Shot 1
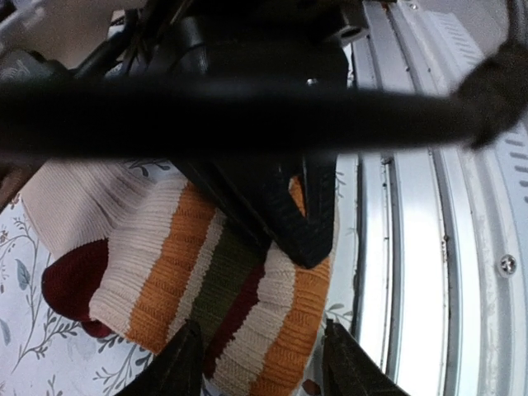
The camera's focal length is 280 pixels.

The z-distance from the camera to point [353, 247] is 12.3 cm.
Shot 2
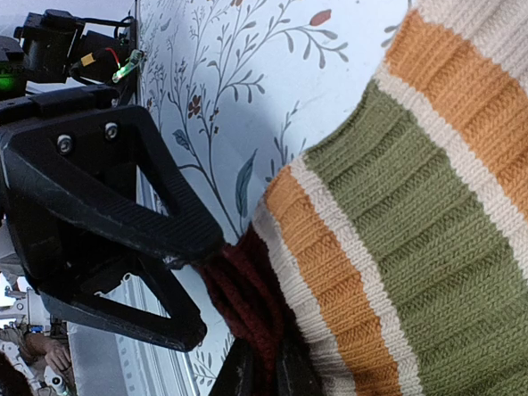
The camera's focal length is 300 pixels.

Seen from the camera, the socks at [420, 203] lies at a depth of 6.1 cm.
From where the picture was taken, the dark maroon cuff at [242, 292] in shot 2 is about 9.2 cm away.
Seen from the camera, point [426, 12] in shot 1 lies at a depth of 22.7 cm.
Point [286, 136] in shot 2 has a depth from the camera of 11.5 cm.
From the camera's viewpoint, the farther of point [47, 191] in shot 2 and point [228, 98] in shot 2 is point [228, 98] in shot 2.
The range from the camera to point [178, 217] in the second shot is 8.9 cm.
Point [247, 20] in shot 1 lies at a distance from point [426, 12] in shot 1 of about 28.5 cm.
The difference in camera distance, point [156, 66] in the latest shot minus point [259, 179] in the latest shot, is 12.7 cm.
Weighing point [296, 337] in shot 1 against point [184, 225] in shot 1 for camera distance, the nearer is point [296, 337] in shot 1.
